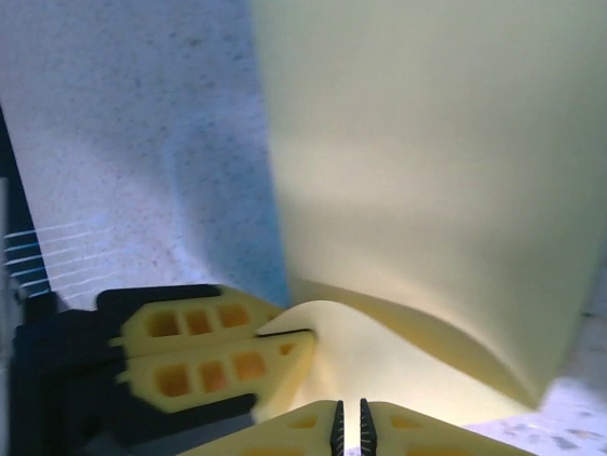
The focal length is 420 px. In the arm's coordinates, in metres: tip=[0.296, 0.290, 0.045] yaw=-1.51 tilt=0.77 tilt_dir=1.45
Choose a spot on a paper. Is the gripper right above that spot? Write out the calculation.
Paper: at (453, 162)
Where the gripper would land: (443, 355)
Error right in the picture ≈ -0.001 m
Error up in the picture ≈ 0.052 m
Picture right, in the arm's axes = (cos(yaw), sin(yaw)) = (cos(-1.51), sin(-1.51)) = (0.061, -0.998)
Picture up, in the arm's axes = (-sin(yaw), cos(yaw)) = (0.998, 0.061)
Move = error right × picture right + error up × picture up = -0.001 × (0.061, -0.998) + 0.052 × (0.998, 0.061) = (0.052, 0.004) m
Target = tip + move = (0.296, 0.290) + (0.052, 0.004) = (0.348, 0.294) m
Length of the move = √(0.052² + 0.004²) = 0.052 m
Lined up (within 0.02 m)? 0.052 ≥ 0.02, so no
